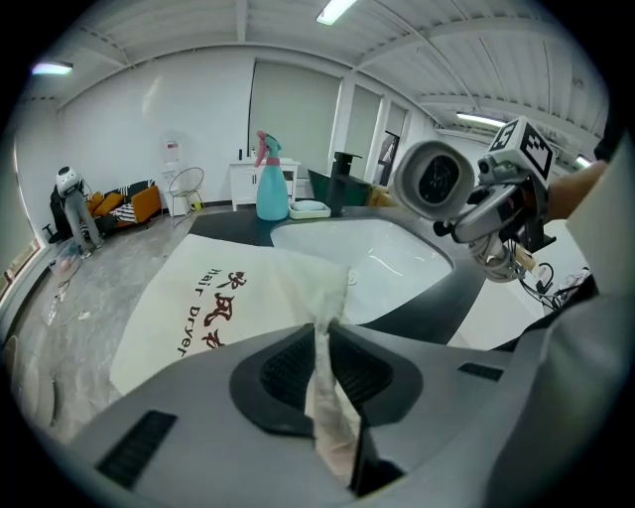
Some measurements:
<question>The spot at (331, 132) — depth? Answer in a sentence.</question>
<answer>Looking through the camera, the spot at (331, 132) is about 238.5 cm away.</answer>
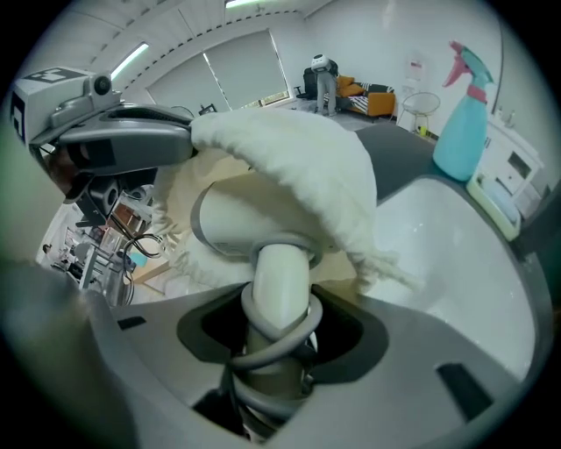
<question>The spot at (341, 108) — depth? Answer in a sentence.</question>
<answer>Looking through the camera, the spot at (341, 108) is about 209.5 cm away.</answer>
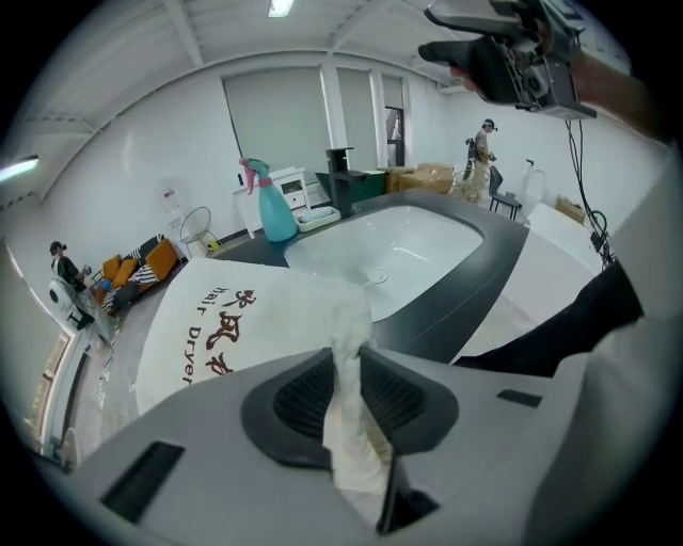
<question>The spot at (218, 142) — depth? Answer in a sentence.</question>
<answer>Looking through the camera, the spot at (218, 142) is about 154.6 cm away.</answer>
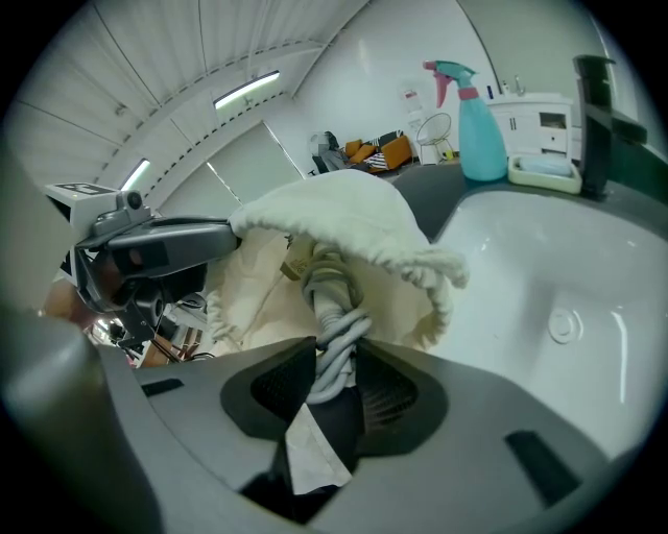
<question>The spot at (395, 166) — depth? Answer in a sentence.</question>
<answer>Looking through the camera, the spot at (395, 166) is about 230.0 cm away.</answer>
